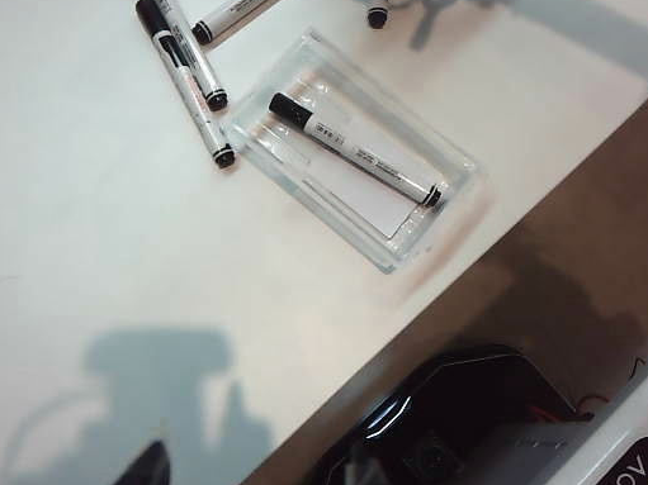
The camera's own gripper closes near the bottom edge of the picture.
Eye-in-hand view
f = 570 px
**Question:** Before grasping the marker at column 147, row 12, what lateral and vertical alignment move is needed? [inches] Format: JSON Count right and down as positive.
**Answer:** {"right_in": -4.7, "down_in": -0.6}

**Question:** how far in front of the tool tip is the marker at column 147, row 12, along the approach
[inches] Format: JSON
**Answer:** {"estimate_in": 15.8}

